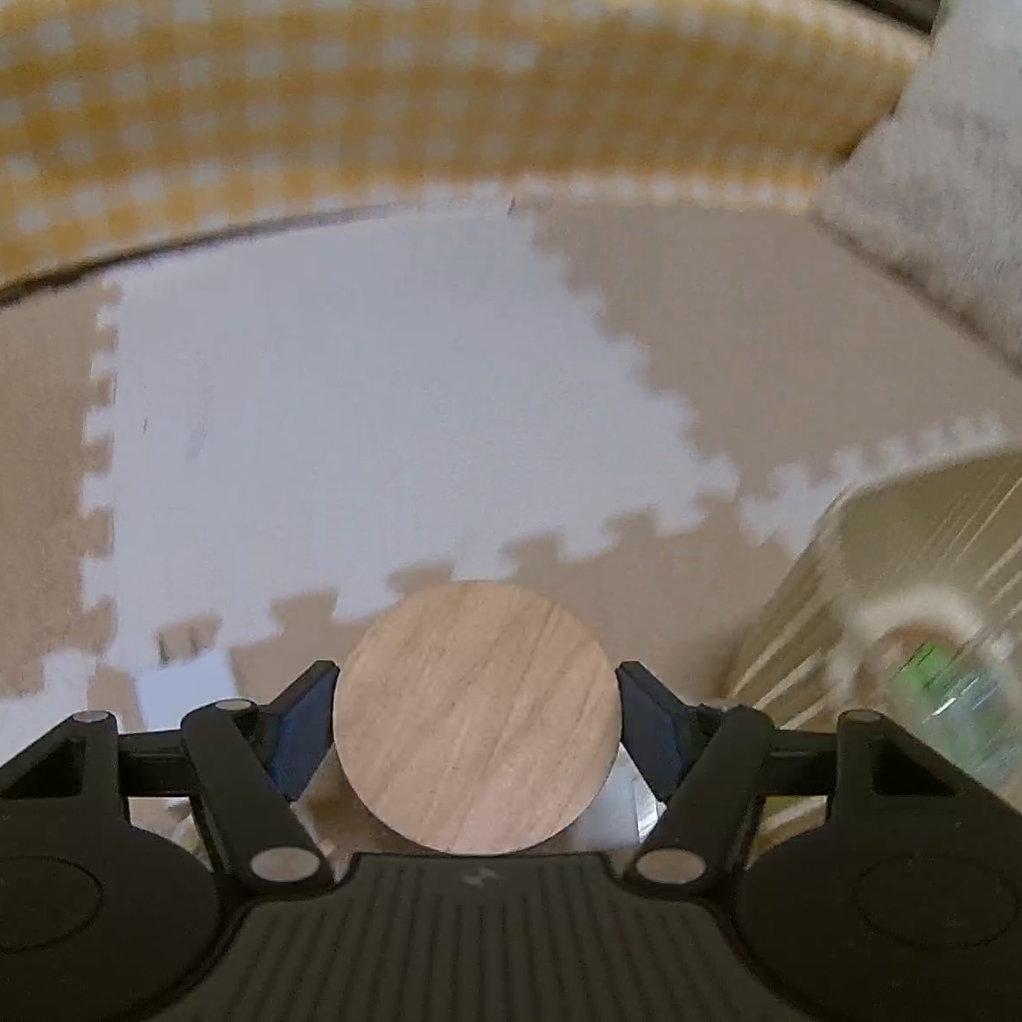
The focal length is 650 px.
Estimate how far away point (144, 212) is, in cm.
34.7
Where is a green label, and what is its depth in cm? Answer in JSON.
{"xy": [953, 699], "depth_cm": 22.0}
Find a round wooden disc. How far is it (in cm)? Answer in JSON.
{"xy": [478, 717], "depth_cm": 13.0}
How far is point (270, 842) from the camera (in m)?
0.07
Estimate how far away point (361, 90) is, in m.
0.33
